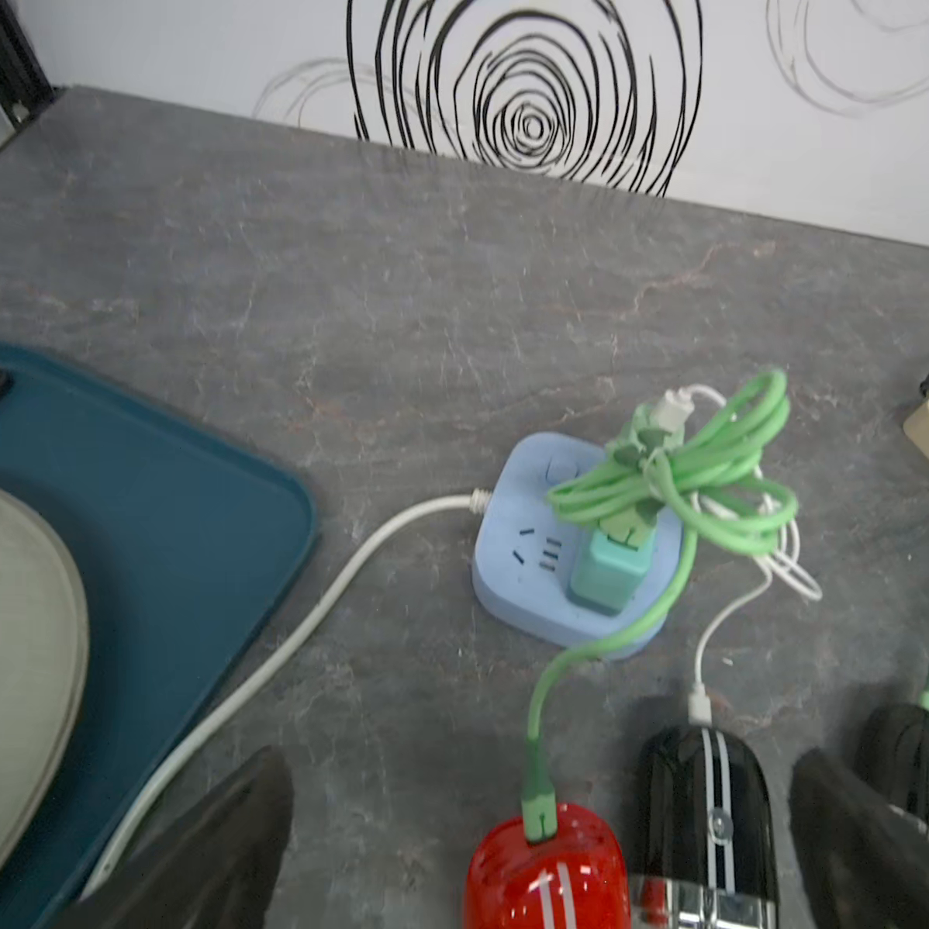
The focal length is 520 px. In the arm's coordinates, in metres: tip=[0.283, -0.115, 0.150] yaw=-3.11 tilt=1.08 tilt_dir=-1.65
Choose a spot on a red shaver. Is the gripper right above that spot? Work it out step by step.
Red shaver: at (544, 874)
Going straight down, the gripper lands at: (472, 815)
Gap right in the image ≈ 0.017 m
Gap up in the image ≈ -0.018 m
Image right, in the arm's axes = (cos(yaw), sin(yaw)) = (cos(-3.11), sin(-3.11)) = (-1.000, -0.032)
Image up, in the arm's axes = (-sin(yaw), cos(yaw)) = (0.032, -1.000)
Move = gap right × image right + gap up × image up = 0.017 × (-1.000, -0.032) + (-0.018) × (0.032, -1.000) = (-0.018, 0.017) m
Goal = tip + move = (0.283, -0.115) + (-0.018, 0.017) = (0.265, -0.098) m
Length of the move = √((-0.018)² + 0.017²) = 0.025 m
Lined up (within 0.02 m)? 0.025 ≥ 0.02, so no
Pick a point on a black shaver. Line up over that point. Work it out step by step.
Black shaver: at (700, 806)
Going straight down, the gripper lands at: (472, 815)
Gap right in the image ≈ 0.086 m
Gap up in the image ≈ 0.001 m
Image right, in the arm's axes = (cos(yaw), sin(yaw)) = (cos(-3.11), sin(-3.11)) = (-1.000, -0.032)
Image up, in the arm's axes = (-sin(yaw), cos(yaw)) = (0.032, -1.000)
Move = gap right × image right + gap up × image up = 0.086 × (-1.000, -0.032) + 0.001 × (0.032, -1.000) = (-0.086, -0.004) m
Goal = tip + move = (0.283, -0.115) + (-0.086, -0.004) = (0.197, -0.119) m
Length of the move = √((-0.086)² + (-0.004)²) = 0.086 m
Lined up to begin with (within 0.02 m)? 0.086 ≥ 0.02, so no
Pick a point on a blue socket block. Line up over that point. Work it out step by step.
Blue socket block: at (513, 516)
Going straight down, the gripper lands at: (472, 815)
Gap right in the image ≈ 0.009 m
Gap up in the image ≈ 0.116 m
Image right, in the arm's axes = (cos(yaw), sin(yaw)) = (cos(-3.11), sin(-3.11)) = (-1.000, -0.032)
Image up, in the arm's axes = (-sin(yaw), cos(yaw)) = (0.032, -1.000)
Move = gap right × image right + gap up × image up = 0.009 × (-1.000, -0.032) + 0.116 × (0.032, -1.000) = (-0.005, -0.116) m
Goal = tip + move = (0.283, -0.115) + (-0.005, -0.116) = (0.278, -0.231) m
Length of the move = √((-0.005)² + (-0.116)²) = 0.116 m
Lined up to begin with (within 0.02 m)? 0.116 ≥ 0.02, so no
